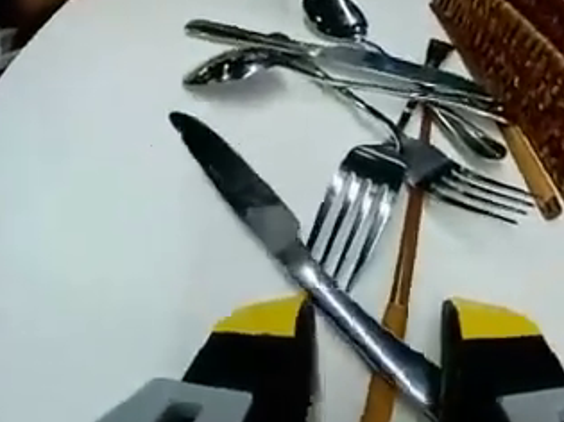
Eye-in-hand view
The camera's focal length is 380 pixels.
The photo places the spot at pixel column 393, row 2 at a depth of 286 millimeters.
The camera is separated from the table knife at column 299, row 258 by 144 millimeters.
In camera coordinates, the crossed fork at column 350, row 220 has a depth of 149 millimeters.
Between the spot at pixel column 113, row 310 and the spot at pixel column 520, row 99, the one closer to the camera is the spot at pixel column 113, row 310.
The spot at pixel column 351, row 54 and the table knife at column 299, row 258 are 137 millimeters apart.
